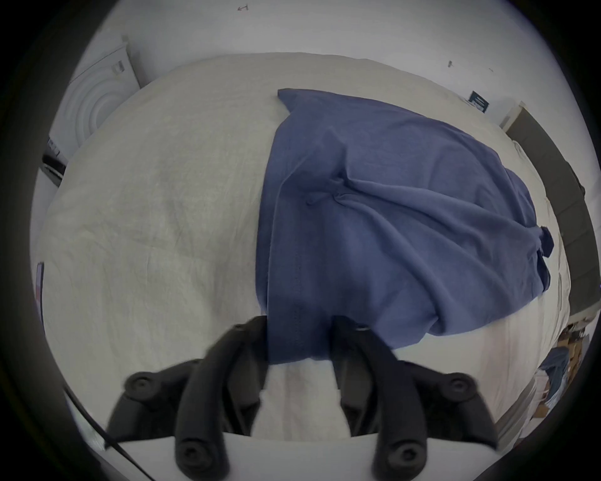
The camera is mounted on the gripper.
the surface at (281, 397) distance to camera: 96mm.
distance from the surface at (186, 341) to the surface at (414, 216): 248mm.
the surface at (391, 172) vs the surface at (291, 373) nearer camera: The surface at (291, 373).
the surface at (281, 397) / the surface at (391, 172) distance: 253mm.
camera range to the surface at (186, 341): 100mm.
